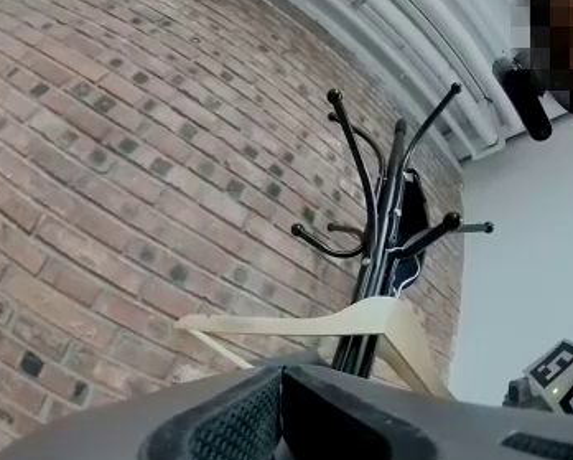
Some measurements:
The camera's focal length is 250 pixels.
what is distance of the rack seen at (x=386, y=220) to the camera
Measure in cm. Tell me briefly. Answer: The z-distance from the camera to the rack seen at (x=386, y=220) is 38.4 centimeters.
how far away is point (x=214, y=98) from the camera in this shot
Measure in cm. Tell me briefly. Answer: The distance between the lens and point (x=214, y=98) is 62.0 centimeters.
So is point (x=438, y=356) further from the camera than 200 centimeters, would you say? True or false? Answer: false
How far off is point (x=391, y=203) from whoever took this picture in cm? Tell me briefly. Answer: The camera is separated from point (x=391, y=203) by 40.3 centimeters.
